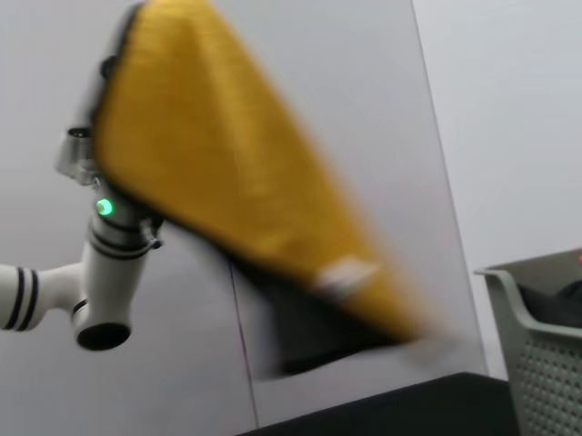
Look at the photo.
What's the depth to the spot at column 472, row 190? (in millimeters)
871 millimeters
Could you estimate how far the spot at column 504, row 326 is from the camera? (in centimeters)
44.3 centimeters
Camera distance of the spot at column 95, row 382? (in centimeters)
67.7 centimeters
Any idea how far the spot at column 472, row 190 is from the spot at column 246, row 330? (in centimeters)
41.6 centimeters
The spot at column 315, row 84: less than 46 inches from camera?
Yes
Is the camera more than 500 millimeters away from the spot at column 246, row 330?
Yes
